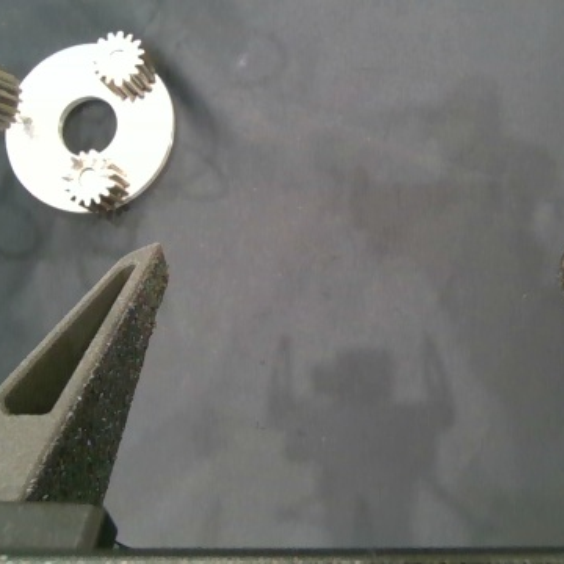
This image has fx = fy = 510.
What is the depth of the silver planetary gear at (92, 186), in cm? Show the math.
True span ~ 4.1 cm
Edge pixels: (79, 205), (110, 162)
Span in pixels = sqrt((110 - 79)**2 + (205 - 162)**2) = 53 px
Depth = focal length * true span / span in pixels = 510 * 4.1 / 53 = 39.5 cm
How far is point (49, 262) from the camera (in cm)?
40.1
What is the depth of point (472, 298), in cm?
37.2
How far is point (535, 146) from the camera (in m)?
0.38
